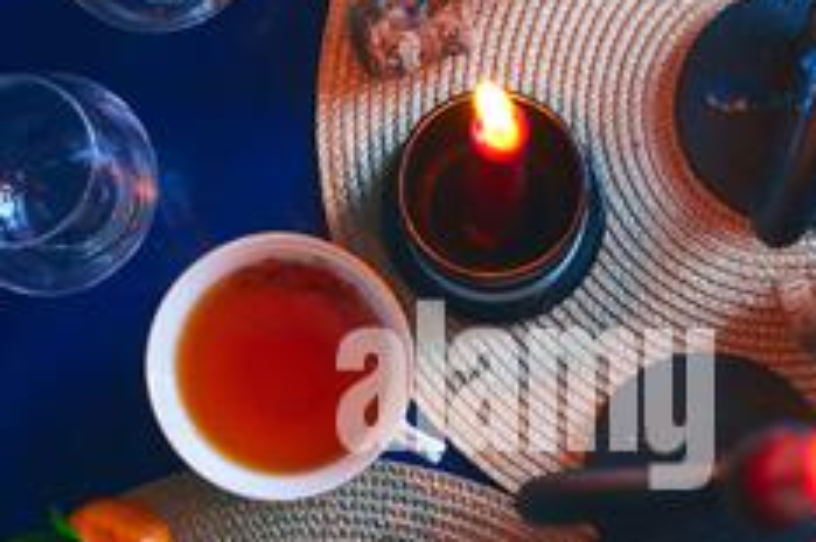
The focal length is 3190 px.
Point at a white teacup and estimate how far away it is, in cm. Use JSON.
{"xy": [386, 393], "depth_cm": 111.5}
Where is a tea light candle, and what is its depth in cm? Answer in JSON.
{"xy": [495, 208], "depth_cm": 111.8}
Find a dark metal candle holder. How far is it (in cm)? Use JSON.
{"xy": [719, 508], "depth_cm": 112.6}
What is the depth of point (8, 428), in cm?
114.9
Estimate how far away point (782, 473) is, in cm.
102.9
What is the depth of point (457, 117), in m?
1.133
